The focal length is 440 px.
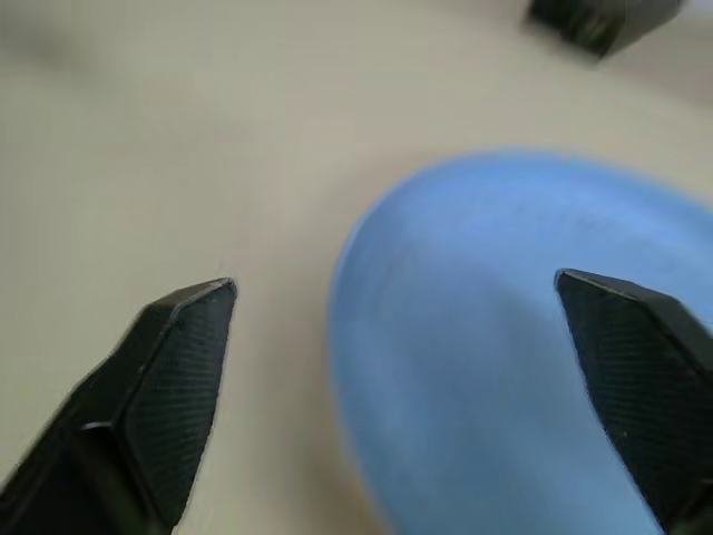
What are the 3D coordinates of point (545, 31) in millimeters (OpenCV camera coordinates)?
(165, -201, 377)

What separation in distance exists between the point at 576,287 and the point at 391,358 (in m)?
0.07

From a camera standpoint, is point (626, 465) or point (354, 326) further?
point (354, 326)

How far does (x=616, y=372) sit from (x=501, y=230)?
0.13 metres

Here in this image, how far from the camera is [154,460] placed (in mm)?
63

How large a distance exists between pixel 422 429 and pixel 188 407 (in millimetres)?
82

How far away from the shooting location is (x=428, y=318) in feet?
0.54

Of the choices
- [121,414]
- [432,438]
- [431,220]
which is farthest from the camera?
[431,220]

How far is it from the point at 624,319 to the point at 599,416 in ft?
0.07

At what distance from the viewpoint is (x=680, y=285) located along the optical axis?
0.20m

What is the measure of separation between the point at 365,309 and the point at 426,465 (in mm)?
55

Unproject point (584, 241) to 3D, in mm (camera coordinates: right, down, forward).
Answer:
(109, -11, 207)

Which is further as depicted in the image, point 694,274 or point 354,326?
point 694,274

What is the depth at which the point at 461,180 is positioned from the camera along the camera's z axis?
0.20m

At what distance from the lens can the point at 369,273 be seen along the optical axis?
16.6 cm

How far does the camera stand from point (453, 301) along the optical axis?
6.76 inches

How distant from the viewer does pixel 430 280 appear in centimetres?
17.5

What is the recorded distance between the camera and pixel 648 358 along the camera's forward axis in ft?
0.23

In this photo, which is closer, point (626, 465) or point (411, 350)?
point (626, 465)

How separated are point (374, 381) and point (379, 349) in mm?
13

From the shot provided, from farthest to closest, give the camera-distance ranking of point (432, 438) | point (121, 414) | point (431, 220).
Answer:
point (431, 220) → point (432, 438) → point (121, 414)

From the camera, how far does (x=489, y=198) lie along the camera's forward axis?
206mm

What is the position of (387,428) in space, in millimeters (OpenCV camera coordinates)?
(10, 49, 131)
